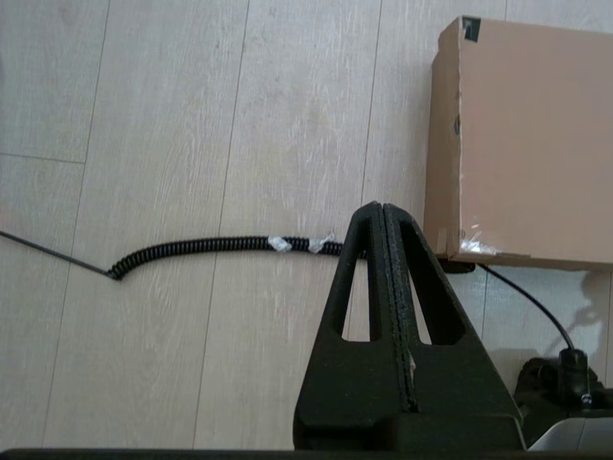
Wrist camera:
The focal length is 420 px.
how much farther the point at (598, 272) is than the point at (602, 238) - 5.2 inches.
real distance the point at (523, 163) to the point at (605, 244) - 5.4 inches.
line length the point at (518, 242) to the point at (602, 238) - 4.1 inches.
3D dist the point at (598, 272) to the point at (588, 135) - 9.3 inches.
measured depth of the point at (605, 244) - 18.1 inches.
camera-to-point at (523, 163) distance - 18.7 inches.
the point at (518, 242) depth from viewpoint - 18.2 inches.
